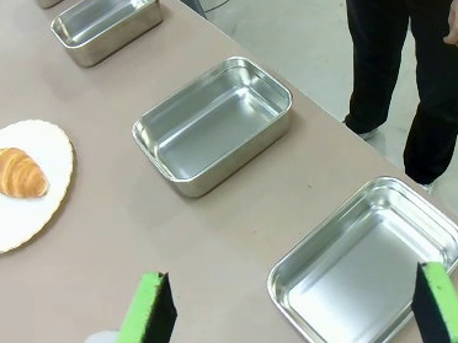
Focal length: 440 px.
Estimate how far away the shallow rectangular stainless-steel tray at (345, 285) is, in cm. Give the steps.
Physical size ≈ 18.4 cm
Opposite edges: (301, 333), (430, 204)
Size in pixels = √((430 - 301)² + (333 - 204)²) = 182 px
Depth = focal length × physical size / size in pixels = 440 × 18.4 / 182 = 44.5 cm
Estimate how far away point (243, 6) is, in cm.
208.3
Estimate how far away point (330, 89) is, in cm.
173.3
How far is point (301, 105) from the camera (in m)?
0.596
